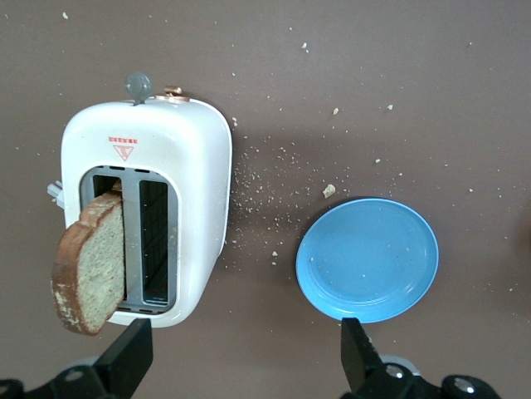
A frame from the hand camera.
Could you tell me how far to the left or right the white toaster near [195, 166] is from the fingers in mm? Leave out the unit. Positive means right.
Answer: -53
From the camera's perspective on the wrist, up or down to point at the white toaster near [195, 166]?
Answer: up
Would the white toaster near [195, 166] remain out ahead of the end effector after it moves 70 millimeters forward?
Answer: yes
